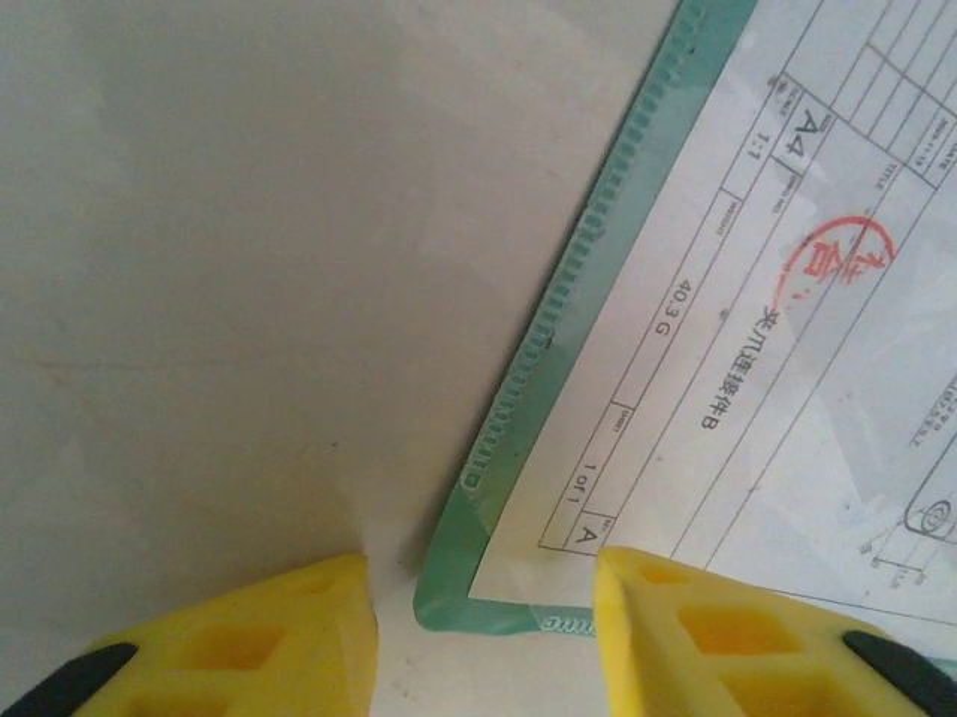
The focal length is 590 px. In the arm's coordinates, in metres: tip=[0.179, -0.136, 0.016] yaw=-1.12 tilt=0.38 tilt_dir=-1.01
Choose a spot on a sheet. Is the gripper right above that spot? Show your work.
Sheet: pixel (778, 299)
Going straight down, the gripper lands at: (483, 566)
Gap right in the picture: about 0.050 m
Gap up in the picture: about 0.040 m
Picture right, in the arm's axes = (cos(yaw), sin(yaw)) = (cos(-1.12), sin(-1.12)) = (0.436, -0.900)
Picture up, in the arm's axes = (-sin(yaw), cos(yaw)) = (0.900, 0.436)
Move = gap right * picture right + gap up * picture up = 0.050 * (0.436, -0.900) + 0.040 * (0.900, 0.436) = (0.058, -0.028) m
Goal = tip + move = (0.179, -0.136) + (0.058, -0.028) = (0.237, -0.164) m
Distance to move = sqrt(0.058^2 + (-0.028)^2) = 0.064 m
Lined up (within 0.02 m)? 0.064 >= 0.02, so no
